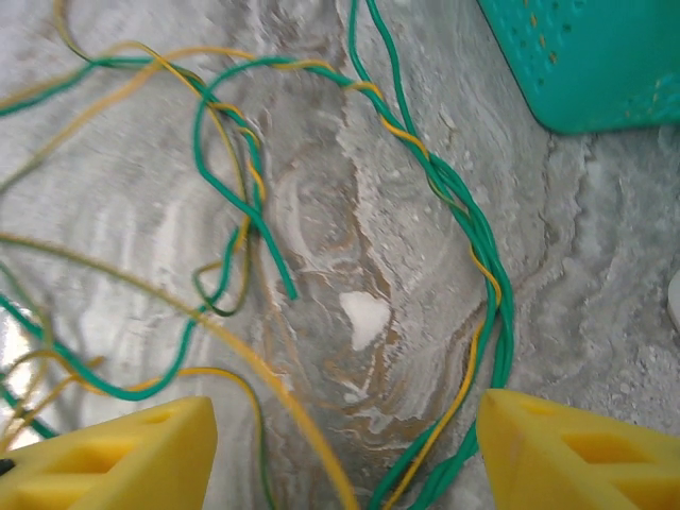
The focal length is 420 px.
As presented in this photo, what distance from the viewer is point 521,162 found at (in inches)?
7.49

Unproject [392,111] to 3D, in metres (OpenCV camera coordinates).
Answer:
(0.024, -0.067, 0.192)

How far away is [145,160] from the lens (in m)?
0.17

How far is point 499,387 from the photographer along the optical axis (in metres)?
0.15

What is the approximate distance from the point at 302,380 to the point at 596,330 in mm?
117

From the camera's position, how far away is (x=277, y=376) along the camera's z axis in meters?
0.14

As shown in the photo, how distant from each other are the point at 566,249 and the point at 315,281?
10.8 cm

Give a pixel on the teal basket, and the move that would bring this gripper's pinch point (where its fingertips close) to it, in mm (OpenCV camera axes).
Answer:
[584, 64], offset (95, -111, 68)

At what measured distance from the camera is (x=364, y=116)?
18.8 centimetres

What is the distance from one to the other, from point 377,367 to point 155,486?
3.53 inches

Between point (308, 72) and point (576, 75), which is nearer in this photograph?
point (576, 75)

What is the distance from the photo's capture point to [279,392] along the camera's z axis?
0.453 feet

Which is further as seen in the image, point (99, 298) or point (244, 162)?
point (244, 162)

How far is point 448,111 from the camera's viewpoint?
0.643ft

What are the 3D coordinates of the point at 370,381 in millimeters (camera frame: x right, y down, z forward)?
(10, 44, 143)

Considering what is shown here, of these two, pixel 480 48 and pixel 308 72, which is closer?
pixel 308 72

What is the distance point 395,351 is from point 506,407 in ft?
0.23

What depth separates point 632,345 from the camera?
16.2 centimetres
